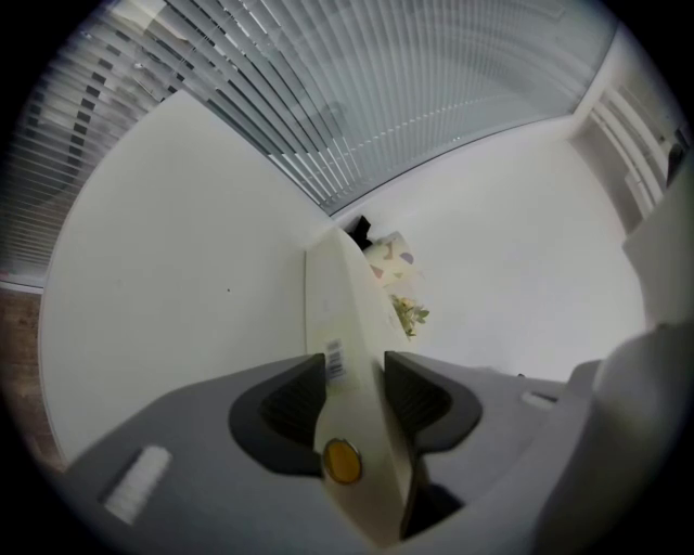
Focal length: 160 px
[request] So how far away from us is the spot at pixel (324, 149) in this picture?
[reply] 33.5 cm
[request] Which one's nearer, the spot at pixel (256, 315) or the spot at pixel (462, 248)?
[reply] the spot at pixel (256, 315)
[request] the depth at the spot at pixel (444, 327)?
[reply] 62.0 cm
[request] depth check: the spot at pixel (300, 177) vs the spot at pixel (245, 194), which is farther
[reply] the spot at pixel (300, 177)
[request] please estimate depth for the spot at pixel (343, 304)
[reply] 12.3 cm
